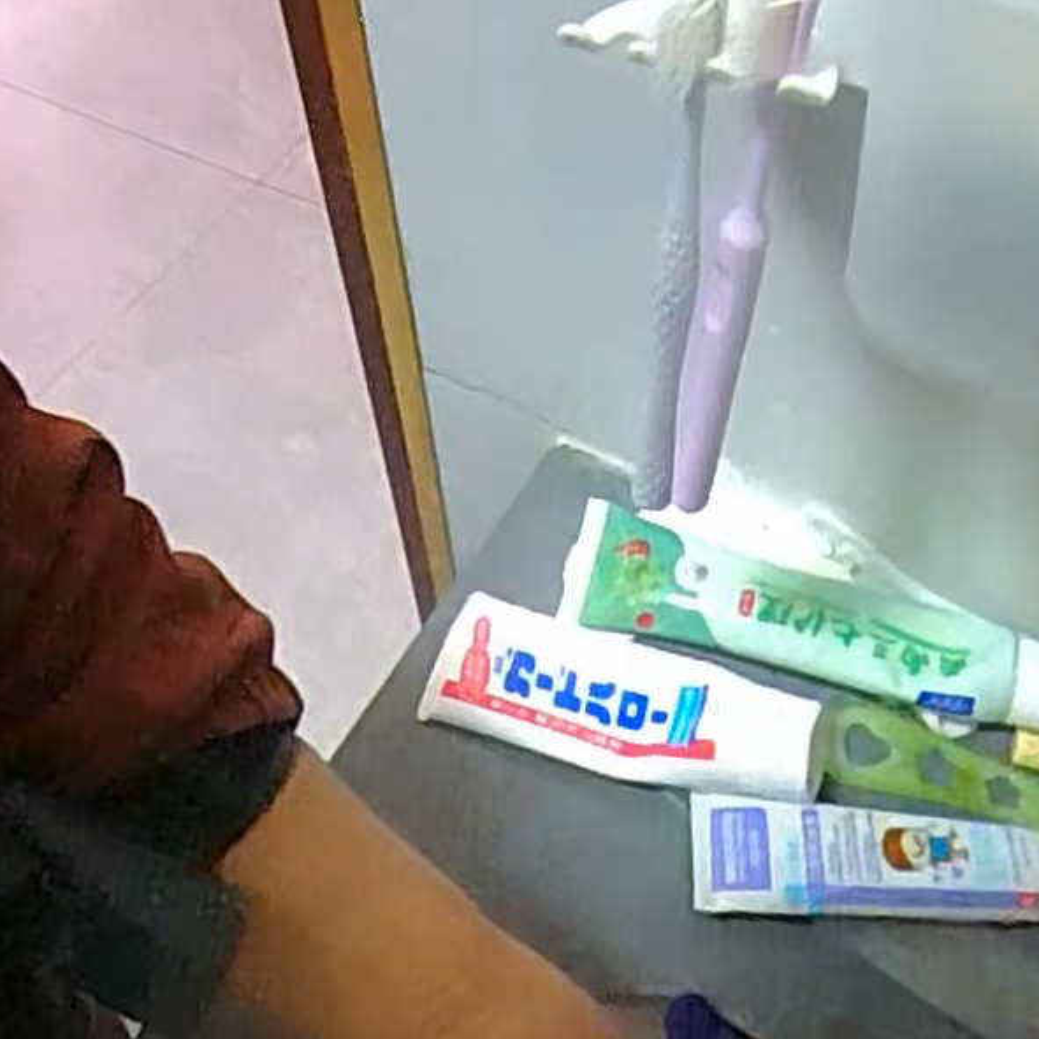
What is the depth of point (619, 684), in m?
0.463
